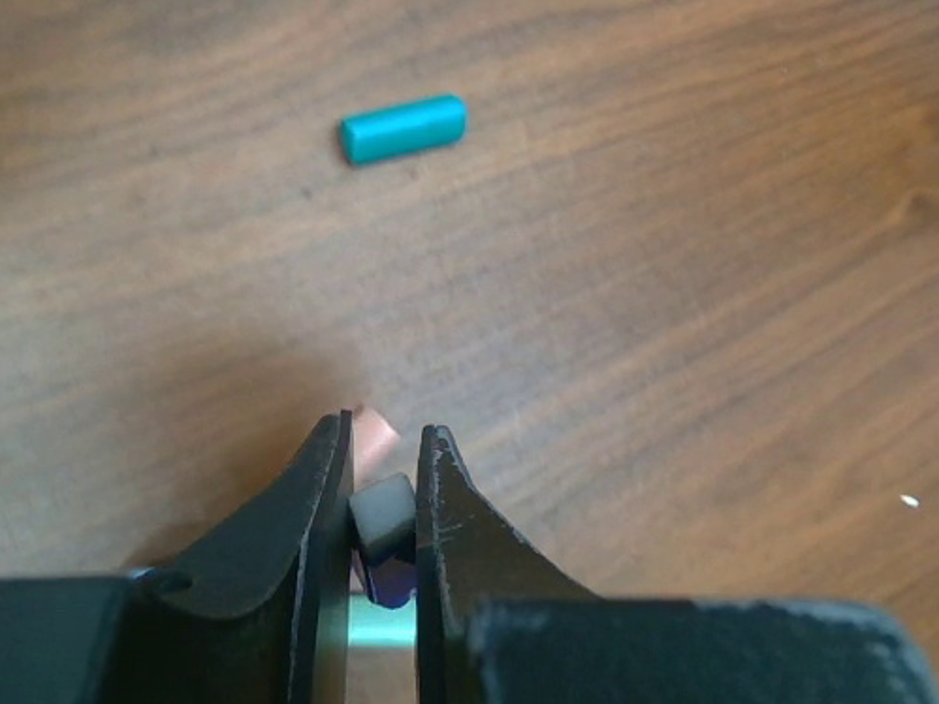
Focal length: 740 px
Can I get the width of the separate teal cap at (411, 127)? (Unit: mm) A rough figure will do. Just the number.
11
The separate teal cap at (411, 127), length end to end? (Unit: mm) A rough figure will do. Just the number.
31
